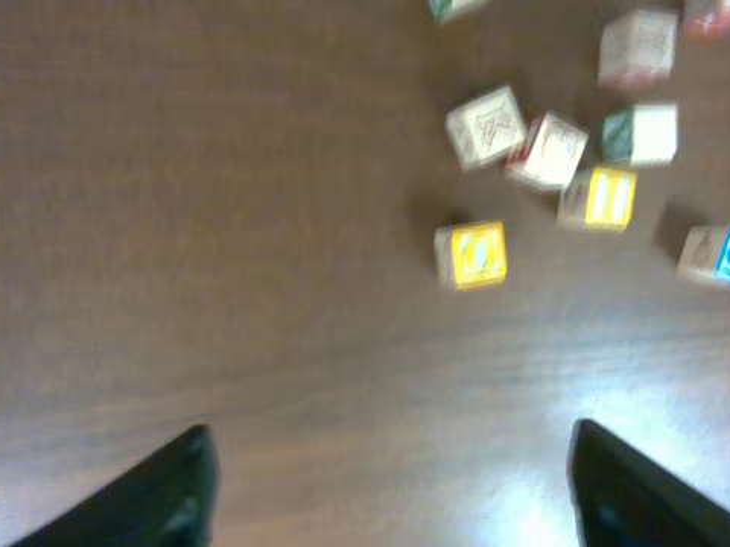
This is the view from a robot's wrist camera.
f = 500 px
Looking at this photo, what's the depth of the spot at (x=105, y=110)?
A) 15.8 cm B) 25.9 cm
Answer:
B
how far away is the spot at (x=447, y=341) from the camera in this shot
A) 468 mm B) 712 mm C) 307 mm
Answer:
C
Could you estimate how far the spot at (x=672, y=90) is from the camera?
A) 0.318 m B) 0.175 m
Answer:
A
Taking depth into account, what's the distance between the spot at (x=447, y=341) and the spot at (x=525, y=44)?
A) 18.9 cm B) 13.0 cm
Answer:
A
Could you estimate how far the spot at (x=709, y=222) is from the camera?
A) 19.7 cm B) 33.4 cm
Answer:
B
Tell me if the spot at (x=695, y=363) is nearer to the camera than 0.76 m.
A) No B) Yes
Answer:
B
